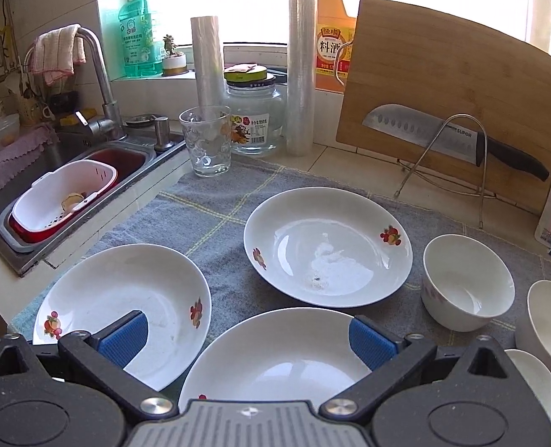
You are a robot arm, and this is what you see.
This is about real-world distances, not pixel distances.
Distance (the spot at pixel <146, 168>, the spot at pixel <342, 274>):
374mm.
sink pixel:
<50, 165>
